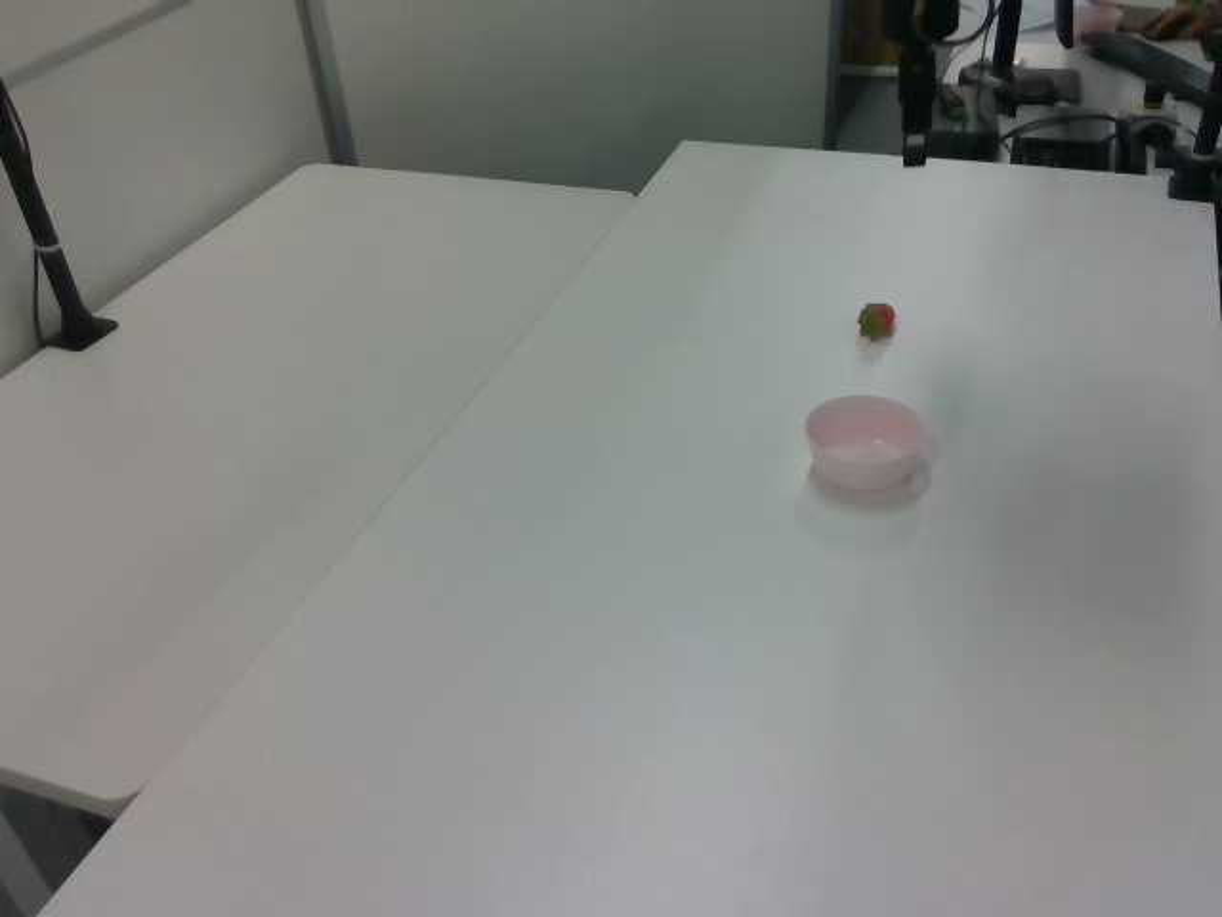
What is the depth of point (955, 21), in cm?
107.7
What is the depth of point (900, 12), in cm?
106.9
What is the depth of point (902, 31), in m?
1.078
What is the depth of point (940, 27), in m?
1.070
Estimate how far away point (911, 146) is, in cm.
111.9
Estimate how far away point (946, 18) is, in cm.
106.8
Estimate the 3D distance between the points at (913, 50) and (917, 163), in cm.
10.5
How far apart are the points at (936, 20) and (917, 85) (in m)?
0.061
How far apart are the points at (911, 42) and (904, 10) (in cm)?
3.0
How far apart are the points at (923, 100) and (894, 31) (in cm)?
7.1
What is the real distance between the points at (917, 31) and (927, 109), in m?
0.071
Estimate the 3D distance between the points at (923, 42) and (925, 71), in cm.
3.4
